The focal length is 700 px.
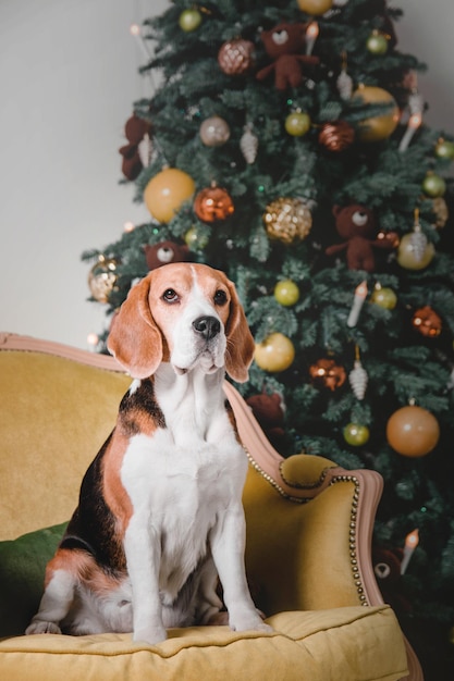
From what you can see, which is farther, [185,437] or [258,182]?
[258,182]

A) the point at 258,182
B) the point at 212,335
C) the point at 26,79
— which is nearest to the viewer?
the point at 212,335

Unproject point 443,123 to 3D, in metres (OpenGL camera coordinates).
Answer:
(1.18, 1.18, -3.84)

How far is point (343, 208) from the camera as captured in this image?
312cm

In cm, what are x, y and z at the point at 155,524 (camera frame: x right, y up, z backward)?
(-17, -43, -164)

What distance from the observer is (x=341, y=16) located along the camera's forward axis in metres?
3.14

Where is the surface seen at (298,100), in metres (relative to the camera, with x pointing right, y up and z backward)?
(0.30, 1.00, -2.94)

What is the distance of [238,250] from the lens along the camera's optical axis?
3.03m

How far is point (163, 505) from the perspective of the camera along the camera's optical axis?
1.64 m

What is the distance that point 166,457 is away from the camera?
5.39ft

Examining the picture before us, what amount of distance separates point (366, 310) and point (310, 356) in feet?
1.11

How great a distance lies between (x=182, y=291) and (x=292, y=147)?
1487 millimetres

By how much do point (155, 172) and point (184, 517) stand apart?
1.76 m

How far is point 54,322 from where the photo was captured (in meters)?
3.54

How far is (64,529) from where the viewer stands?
207 centimetres

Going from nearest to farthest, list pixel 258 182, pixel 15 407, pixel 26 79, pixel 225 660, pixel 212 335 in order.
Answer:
pixel 225 660, pixel 212 335, pixel 15 407, pixel 258 182, pixel 26 79

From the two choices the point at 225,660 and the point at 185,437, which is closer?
the point at 225,660

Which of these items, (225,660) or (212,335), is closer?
(225,660)

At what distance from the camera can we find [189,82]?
2.92 meters

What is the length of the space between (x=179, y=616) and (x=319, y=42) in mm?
2417

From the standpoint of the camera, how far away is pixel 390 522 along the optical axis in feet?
10.4

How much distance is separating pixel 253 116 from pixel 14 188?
130 centimetres

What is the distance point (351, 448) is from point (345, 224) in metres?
1.00
